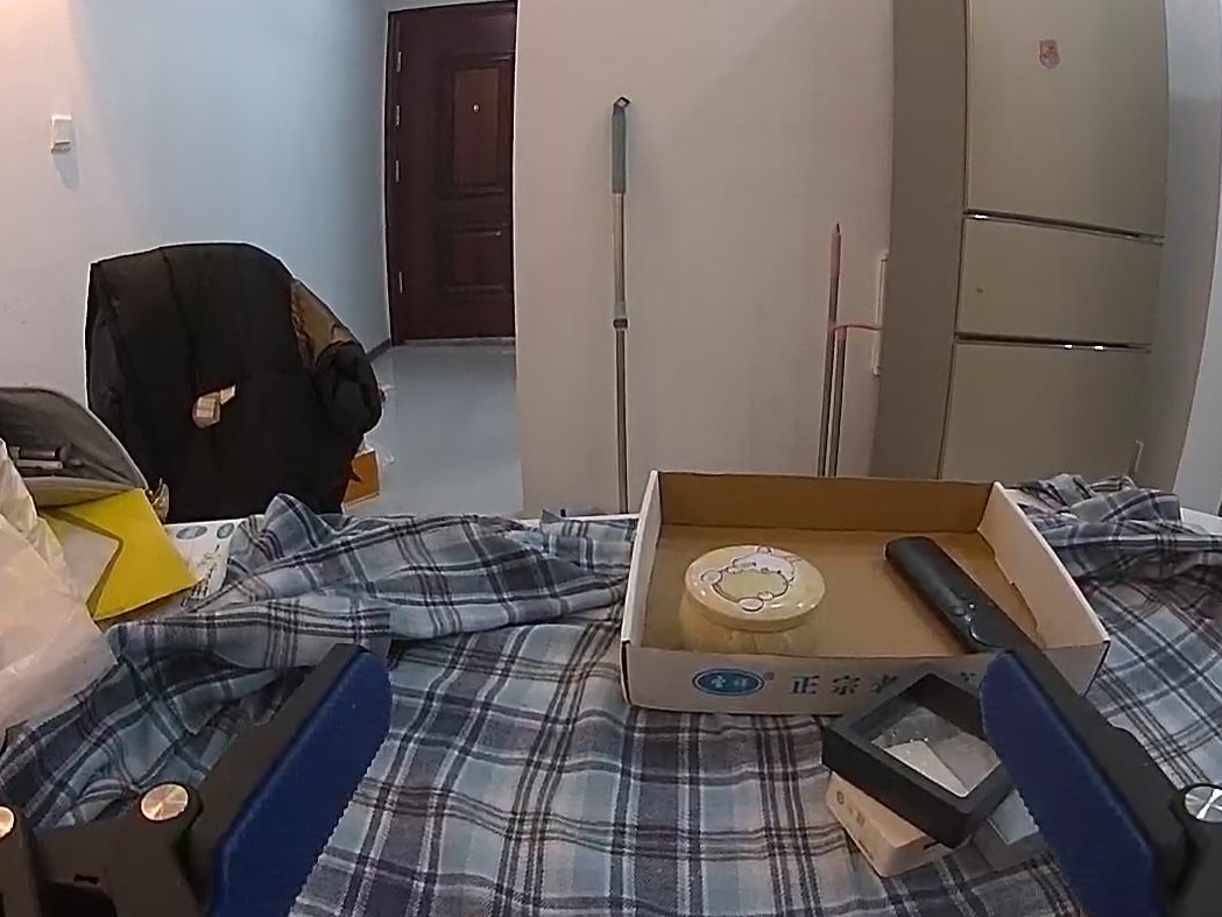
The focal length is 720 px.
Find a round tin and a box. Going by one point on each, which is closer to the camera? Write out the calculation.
Round tin: pixel (757, 589), depth ≈ 33.7 cm
Box: pixel (1040, 577), depth ≈ 38.3 cm
Compare the depths: 33.7 < 38.3
Closer: round tin
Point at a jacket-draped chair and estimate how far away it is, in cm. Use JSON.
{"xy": [221, 352], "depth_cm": 121.4}
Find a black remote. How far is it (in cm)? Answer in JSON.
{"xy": [943, 589], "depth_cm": 39.6}
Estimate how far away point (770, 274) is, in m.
1.76
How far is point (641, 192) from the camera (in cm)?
167.8
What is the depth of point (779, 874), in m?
0.23
